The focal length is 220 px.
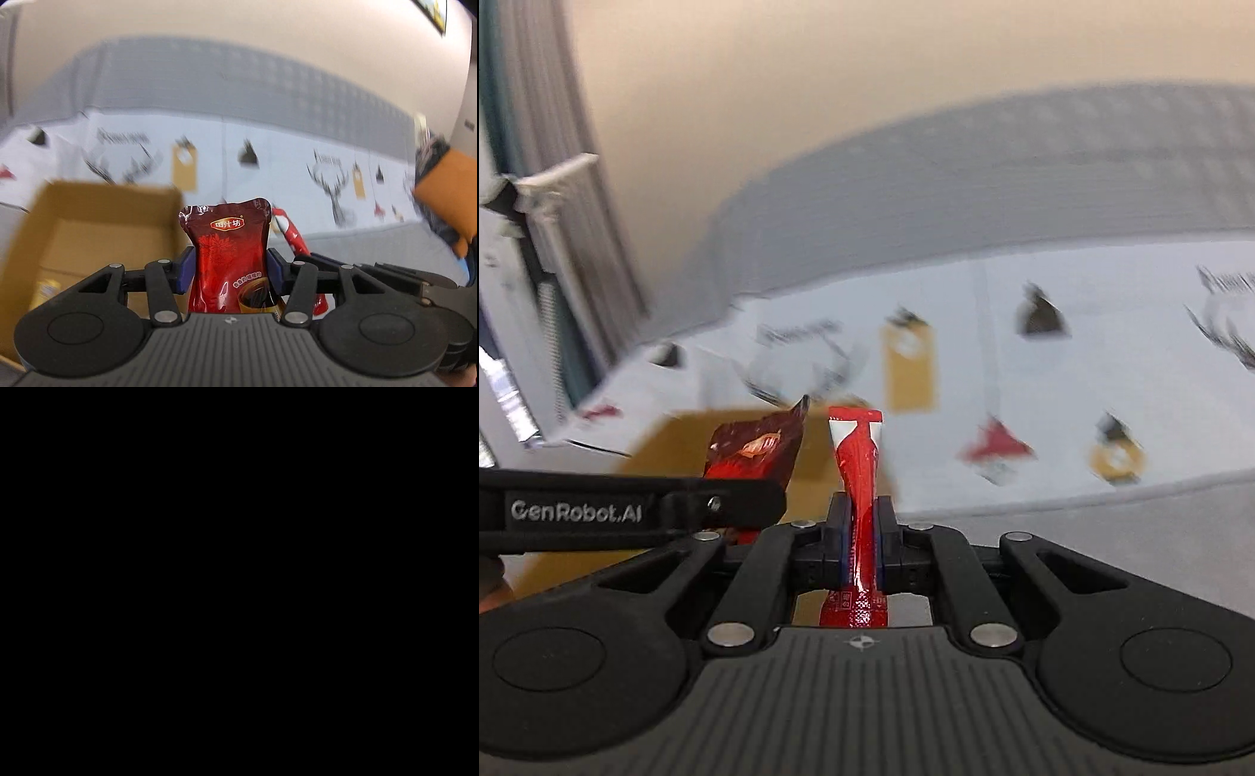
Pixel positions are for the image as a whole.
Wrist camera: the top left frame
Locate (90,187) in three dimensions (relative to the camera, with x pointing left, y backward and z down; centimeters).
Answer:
(26.4, -35.0, -2.2)

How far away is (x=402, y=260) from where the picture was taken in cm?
55.6

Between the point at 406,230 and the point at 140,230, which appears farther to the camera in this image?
the point at 406,230

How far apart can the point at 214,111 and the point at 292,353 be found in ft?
1.876

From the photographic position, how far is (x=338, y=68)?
71.0 cm

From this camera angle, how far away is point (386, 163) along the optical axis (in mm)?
805

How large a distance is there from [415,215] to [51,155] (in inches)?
53.97

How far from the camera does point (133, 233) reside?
410 millimetres

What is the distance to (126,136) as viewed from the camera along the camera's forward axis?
1.528 ft

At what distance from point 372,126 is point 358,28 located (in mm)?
468

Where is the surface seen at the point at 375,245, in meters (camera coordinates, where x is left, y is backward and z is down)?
(-0.453, -0.596, 0.149)

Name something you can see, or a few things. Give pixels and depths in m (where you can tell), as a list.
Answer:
- grey padded backrest [238,86]: 0.571 m
- orange cushion [447,176]
- beige wall [238,23]: 0.595 m
- white cloth [268,143]: 0.598 m

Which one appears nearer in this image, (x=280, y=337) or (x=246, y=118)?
(x=280, y=337)

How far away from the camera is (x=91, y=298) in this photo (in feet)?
0.202

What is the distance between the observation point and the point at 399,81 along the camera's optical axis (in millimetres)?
787

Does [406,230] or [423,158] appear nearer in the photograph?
[406,230]

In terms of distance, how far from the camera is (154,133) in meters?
0.489

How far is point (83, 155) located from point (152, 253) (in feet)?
0.940
